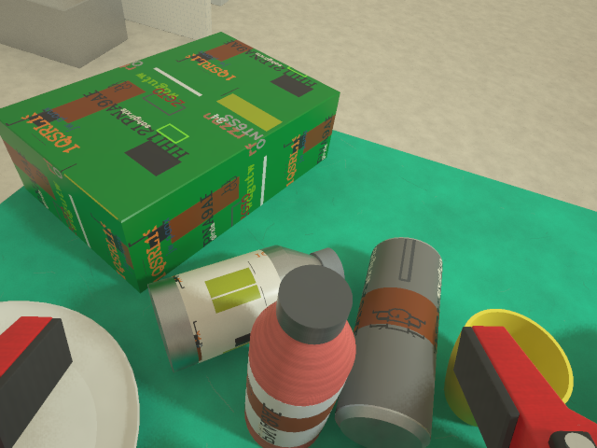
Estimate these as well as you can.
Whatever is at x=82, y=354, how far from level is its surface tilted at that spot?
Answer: 20 degrees.
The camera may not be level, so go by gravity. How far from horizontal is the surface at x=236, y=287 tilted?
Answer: 14 degrees.
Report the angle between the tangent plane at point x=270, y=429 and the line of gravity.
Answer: 0 degrees.
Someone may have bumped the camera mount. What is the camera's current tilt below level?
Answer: 47 degrees.
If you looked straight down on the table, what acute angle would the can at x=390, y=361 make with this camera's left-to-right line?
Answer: 74 degrees.
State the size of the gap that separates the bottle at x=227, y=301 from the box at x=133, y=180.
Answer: 2.1 cm.
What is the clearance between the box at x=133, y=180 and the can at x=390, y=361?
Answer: 11.0 cm.
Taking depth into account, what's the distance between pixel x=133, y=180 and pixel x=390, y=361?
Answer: 19.4 cm.
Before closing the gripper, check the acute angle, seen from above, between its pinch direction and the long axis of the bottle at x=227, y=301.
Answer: 28 degrees.
